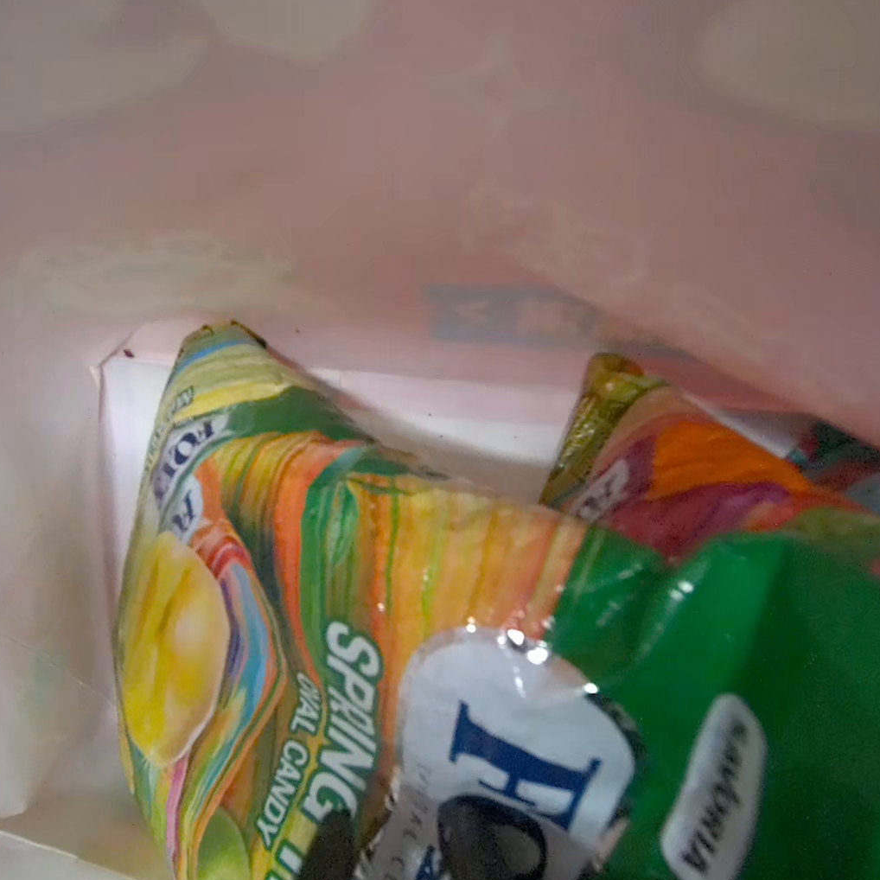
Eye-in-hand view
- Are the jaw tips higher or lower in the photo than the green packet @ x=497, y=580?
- lower
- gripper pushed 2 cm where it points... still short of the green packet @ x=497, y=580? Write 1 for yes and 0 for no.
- 0
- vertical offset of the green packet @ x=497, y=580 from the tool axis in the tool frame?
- up 4.1 cm
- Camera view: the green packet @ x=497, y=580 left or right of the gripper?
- right
